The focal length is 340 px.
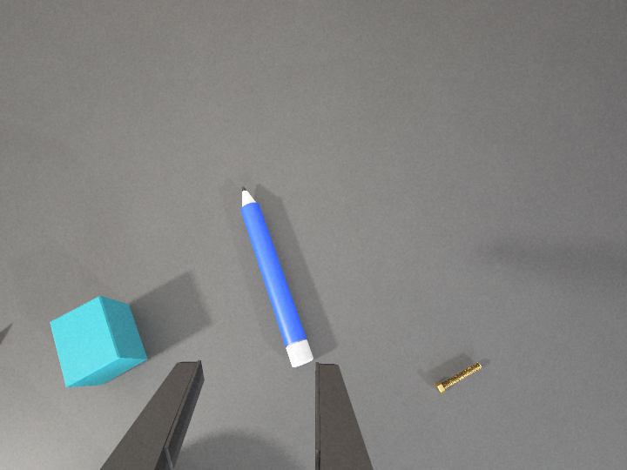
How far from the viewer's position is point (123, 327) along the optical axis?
0.213m

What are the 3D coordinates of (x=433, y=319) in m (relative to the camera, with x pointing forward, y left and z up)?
(0.221, -0.078, -0.055)

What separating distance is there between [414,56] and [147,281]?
0.291 metres

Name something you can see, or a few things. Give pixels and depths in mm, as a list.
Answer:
- bolt (456, 378): 204 mm
- marker (275, 283): 222 mm
- block (97, 342): 196 mm

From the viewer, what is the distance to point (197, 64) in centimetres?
31.7

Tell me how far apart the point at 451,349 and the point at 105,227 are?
26.1 centimetres

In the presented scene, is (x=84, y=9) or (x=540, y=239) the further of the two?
(x=84, y=9)

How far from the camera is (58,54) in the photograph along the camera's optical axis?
33.3 cm

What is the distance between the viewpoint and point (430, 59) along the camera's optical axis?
11.91 inches

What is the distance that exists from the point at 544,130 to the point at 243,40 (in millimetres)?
276

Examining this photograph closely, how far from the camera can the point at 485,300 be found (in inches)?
8.80

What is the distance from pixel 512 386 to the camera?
20.4 cm

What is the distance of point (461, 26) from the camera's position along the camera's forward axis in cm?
31.5

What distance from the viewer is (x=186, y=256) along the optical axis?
24.7 centimetres

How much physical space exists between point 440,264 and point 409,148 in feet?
0.316

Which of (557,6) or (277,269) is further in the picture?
(557,6)

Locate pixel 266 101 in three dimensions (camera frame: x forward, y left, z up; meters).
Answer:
(0.296, 0.041, 0.116)

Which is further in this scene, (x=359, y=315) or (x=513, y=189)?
(x=513, y=189)
